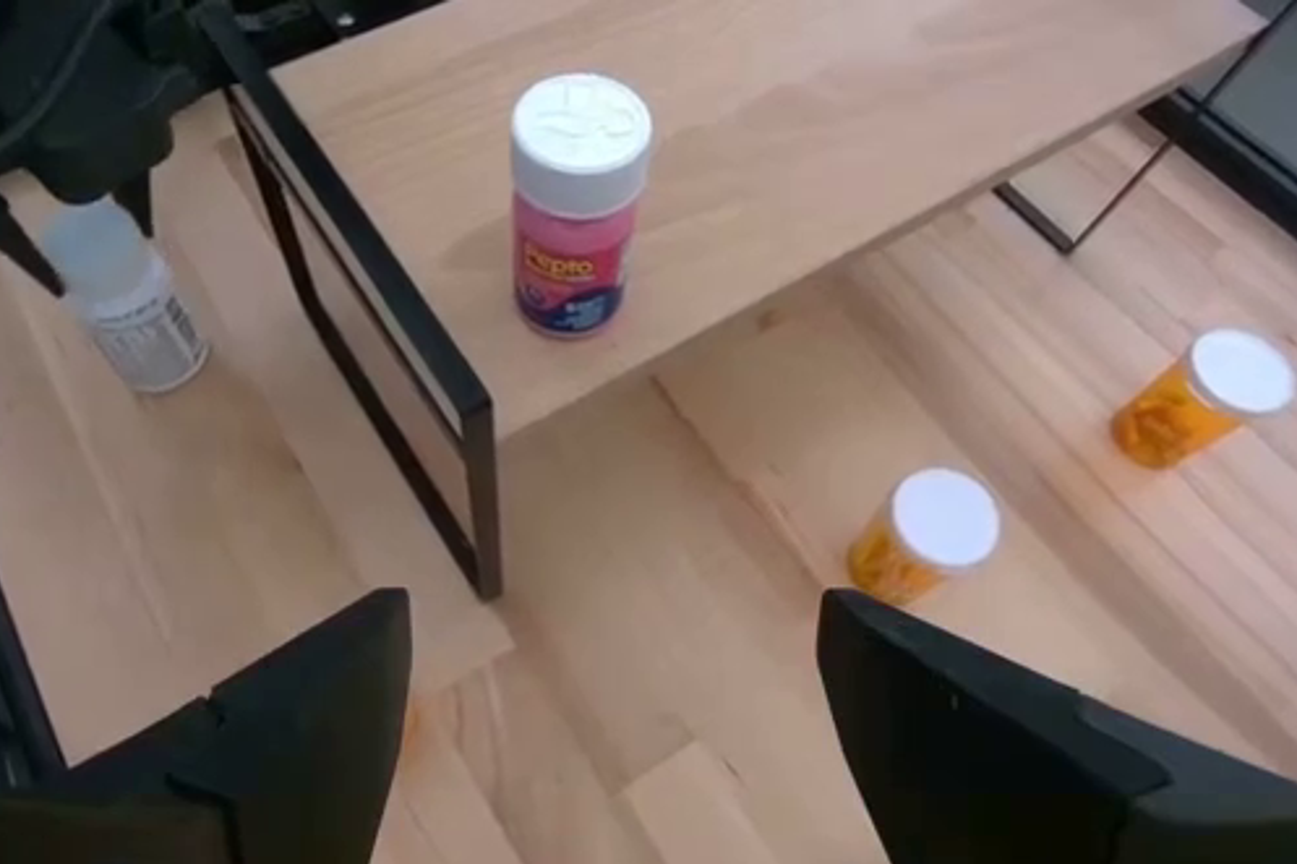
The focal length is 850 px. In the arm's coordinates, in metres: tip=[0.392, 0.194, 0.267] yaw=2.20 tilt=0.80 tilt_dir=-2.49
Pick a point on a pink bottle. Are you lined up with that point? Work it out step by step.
Pink bottle: at (583, 116)
Going straight down, the gripper lands at: (583, 800)
Offset right in the image ≈ -0.002 m
Offset up in the image ≈ 0.157 m
Image right, in the arm's axes = (cos(yaw), sin(yaw)) = (cos(2.20), sin(2.20)) = (-0.589, 0.808)
Image up, in the arm's axes = (-sin(yaw), cos(yaw)) = (-0.808, -0.589)
Move = offset right × image right + offset up × image up = -0.002 × (-0.589, 0.808) + 0.157 × (-0.808, -0.589) = (-0.126, -0.094) m
Target = tip + move = (0.392, 0.194) + (-0.126, -0.094) = (0.266, 0.100) m
Distance to move = √((-0.126)² + (-0.094)²) = 0.157 m
Lined up (within 0.02 m)? 0.157 ≥ 0.02, so no
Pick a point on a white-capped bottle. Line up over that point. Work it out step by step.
White-capped bottle: at (100, 251)
Going straight down, the gripper lands at: (583, 800)
Offset right in the image ≈ -0.211 m
Offset up in the image ≈ 0.215 m
Image right, in the arm's axes = (cos(yaw), sin(yaw)) = (cos(2.20), sin(2.20)) = (-0.589, 0.808)
Image up, in the arm's axes = (-sin(yaw), cos(yaw)) = (-0.808, -0.589)
Move = offset right × image right + offset up × image up = -0.211 × (-0.589, 0.808) + 0.215 × (-0.808, -0.589) = (-0.049, -0.297) m
Target = tip + move = (0.392, 0.194) + (-0.049, -0.297) = (0.343, -0.103) m
Distance to move = √((-0.049)² + (-0.297)²) = 0.301 m
Already lined up (within 0.02 m)? 0.301 ≥ 0.02, so no
